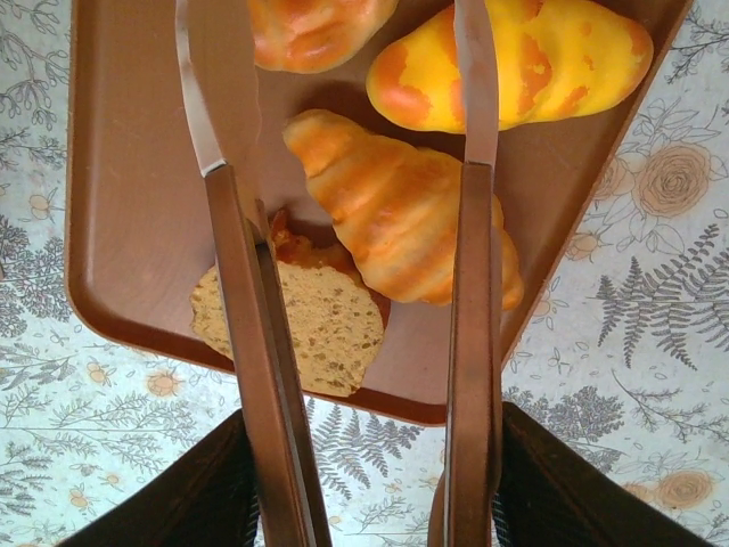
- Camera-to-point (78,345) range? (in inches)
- 11.6 inches
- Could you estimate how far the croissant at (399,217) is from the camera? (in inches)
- 7.9 inches
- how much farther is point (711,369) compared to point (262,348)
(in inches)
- 8.0 inches
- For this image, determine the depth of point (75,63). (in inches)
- 8.5 inches
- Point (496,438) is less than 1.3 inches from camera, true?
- nope
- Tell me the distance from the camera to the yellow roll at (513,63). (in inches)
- 7.1 inches
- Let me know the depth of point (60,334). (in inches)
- 11.5 inches
